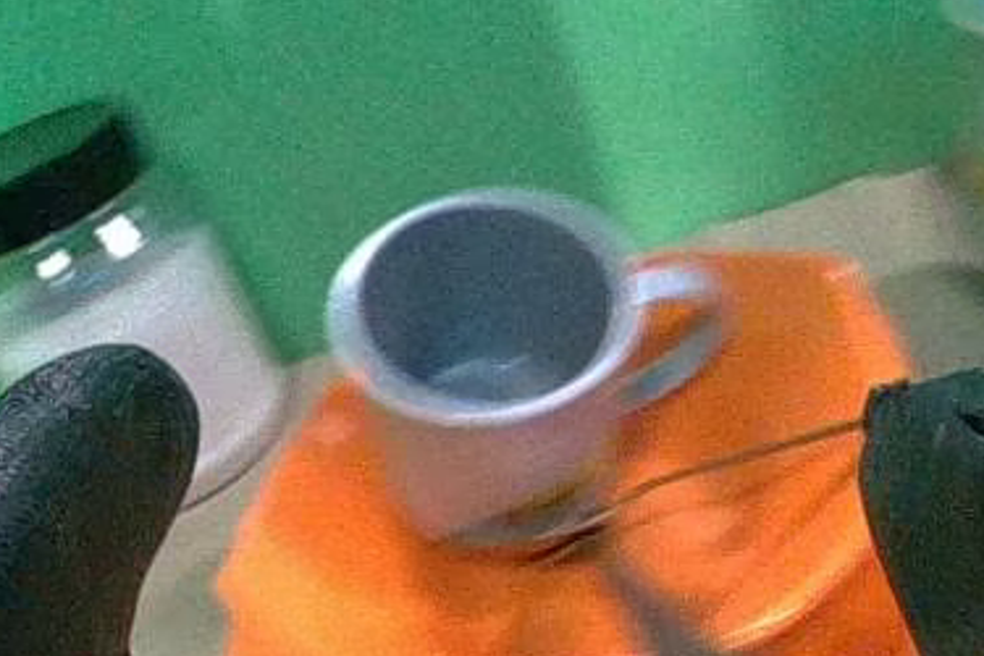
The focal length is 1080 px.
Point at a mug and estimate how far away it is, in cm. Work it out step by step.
Pixel: (489, 313)
Endpoints: (363, 241), (612, 439)
Apparent span = sqrt((612 - 363)^2 + (439 - 241)^2) = 318 px
Real span ≈ 8.9 cm
Depth = focal length * real span / apparent span = 1080 * 8.9 / 318 = 30.2 cm
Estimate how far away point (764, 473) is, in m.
0.30
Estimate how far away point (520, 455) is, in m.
0.28
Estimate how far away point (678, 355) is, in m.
0.33
